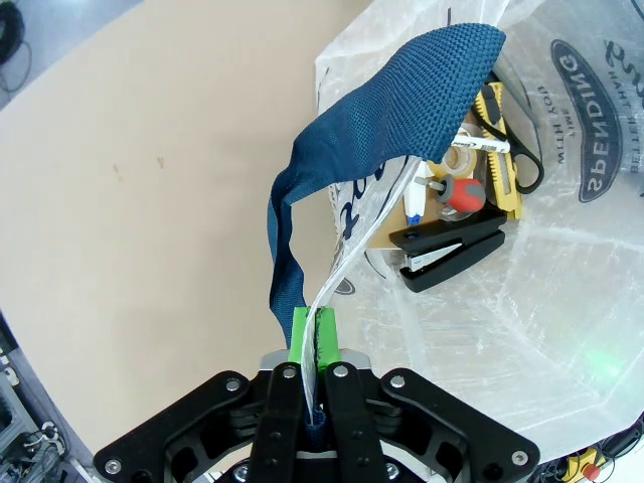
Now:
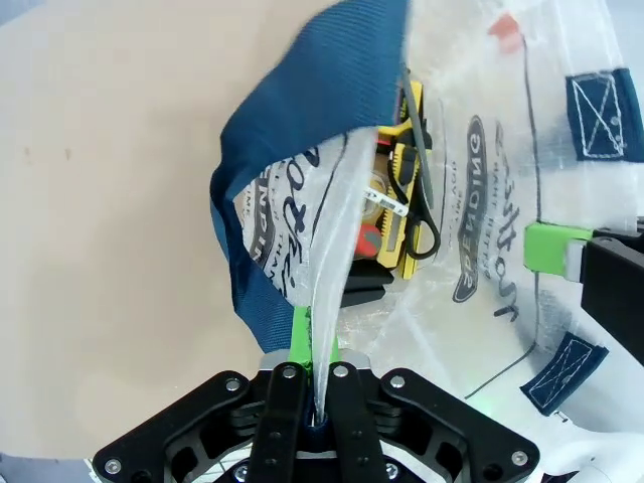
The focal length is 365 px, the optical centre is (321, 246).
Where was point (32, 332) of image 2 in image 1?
[145, 347]
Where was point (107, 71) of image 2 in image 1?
[185, 74]
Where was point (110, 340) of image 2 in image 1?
[230, 342]
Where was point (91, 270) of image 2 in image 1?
[202, 272]
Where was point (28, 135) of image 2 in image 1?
[114, 150]
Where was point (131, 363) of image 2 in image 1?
[255, 363]
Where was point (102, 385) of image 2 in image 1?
hidden
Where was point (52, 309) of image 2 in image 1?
[165, 320]
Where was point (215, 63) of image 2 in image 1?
[295, 45]
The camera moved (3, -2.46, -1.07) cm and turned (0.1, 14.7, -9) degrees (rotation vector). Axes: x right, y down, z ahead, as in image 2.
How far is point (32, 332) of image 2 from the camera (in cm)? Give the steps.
In image 1: (145, 347)
Lens distortion: too large to triangulate
Depth ≈ 34.5 cm
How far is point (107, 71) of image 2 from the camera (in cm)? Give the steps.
In image 1: (185, 74)
Lens distortion: too large to triangulate
Depth ≈ 30.1 cm
